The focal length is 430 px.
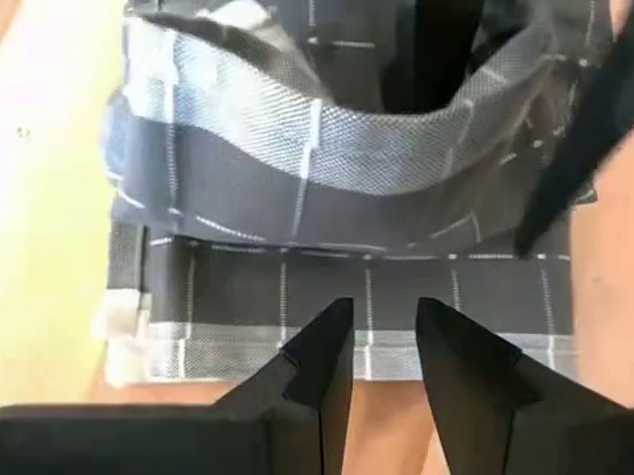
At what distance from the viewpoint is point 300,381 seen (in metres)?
0.064

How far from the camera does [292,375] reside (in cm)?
6.6

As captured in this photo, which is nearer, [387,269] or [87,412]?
[87,412]

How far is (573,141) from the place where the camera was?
0.085m

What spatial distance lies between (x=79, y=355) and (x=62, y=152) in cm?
8.7

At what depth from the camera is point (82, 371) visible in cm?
18.0

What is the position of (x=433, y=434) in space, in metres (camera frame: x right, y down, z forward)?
(0.050, 0.084, 0.176)

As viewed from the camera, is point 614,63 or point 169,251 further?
point 169,251

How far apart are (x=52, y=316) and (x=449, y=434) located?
0.558 ft

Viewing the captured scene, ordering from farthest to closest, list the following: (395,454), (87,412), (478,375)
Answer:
(395,454), (478,375), (87,412)

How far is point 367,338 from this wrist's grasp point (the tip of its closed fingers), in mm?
73

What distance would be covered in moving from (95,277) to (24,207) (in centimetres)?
4.4

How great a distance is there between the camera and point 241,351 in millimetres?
181

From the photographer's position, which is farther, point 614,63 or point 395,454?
point 395,454

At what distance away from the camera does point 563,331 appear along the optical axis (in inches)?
7.20

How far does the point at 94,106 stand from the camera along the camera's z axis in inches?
7.64

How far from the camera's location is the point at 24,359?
18.2 centimetres

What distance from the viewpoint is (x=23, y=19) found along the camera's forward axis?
0.201 metres

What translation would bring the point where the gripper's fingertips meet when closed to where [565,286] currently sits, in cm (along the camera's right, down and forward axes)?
(9.5, 0.2, 7.7)

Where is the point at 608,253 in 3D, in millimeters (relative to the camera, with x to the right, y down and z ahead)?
(135, 8, 188)

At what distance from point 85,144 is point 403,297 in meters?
0.153

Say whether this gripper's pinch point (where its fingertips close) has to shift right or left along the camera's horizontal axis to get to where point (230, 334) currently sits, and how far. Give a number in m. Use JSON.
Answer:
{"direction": "left", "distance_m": 0.054}

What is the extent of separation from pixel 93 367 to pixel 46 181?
0.082 meters

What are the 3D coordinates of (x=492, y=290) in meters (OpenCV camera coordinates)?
(0.077, 0.023, 0.182)

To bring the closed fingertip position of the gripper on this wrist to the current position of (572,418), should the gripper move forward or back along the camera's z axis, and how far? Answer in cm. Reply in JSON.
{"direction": "back", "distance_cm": 6.4}

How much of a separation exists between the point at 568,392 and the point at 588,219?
0.163m

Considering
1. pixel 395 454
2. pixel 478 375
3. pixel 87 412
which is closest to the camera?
pixel 87 412
